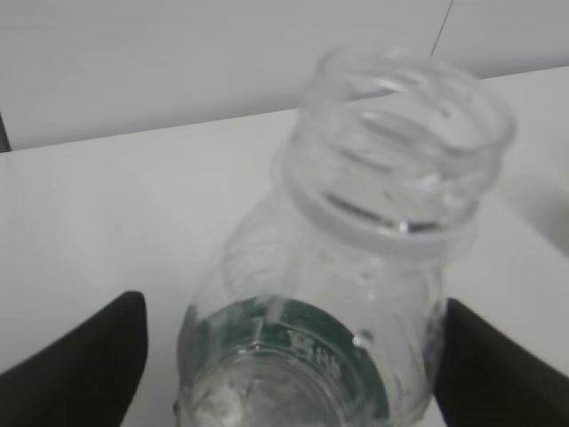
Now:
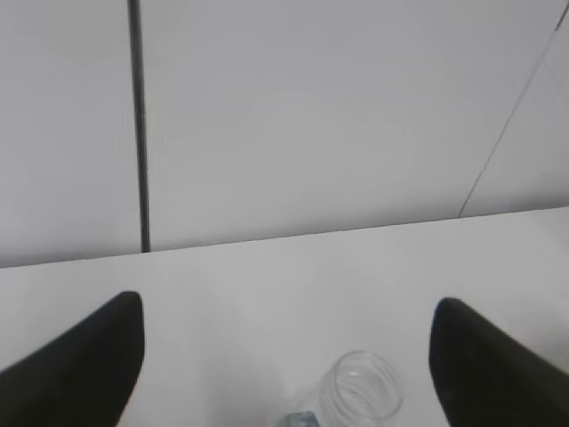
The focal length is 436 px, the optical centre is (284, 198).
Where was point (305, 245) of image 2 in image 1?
[244, 127]
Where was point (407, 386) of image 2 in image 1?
[396, 263]
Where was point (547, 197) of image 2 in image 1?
[508, 65]
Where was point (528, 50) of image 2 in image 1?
out of view
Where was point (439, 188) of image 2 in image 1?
[398, 51]
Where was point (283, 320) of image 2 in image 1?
[224, 209]
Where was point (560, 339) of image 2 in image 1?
[557, 196]
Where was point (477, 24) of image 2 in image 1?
out of view
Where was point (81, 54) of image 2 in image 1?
out of view
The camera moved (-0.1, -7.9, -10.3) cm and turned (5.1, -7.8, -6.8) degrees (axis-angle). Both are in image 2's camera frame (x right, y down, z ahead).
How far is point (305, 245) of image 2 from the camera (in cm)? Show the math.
Same point in image 1: (244, 127)
Lens distortion: small
Corrected for the turn = (244, 127) rotated by (-5.1, 7.8, 6.8) degrees = (310, 166)
Parallax in y = 166 - 245 = -79 px
Pixels from centre = 166 - 198 = -32 px
Depth = (focal length × move down - pixels from centre × move ahead) / parallax = (436 × (-7.9) - (-32) × (-10.3)) / (-79) = (-3444.4 - 329.6) / (-79) = -3774 / (-79) = 47.8 cm
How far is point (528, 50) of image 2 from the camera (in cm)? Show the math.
Same point in image 1: out of view, so can't triangulate
Depth ≈ 43.9 cm
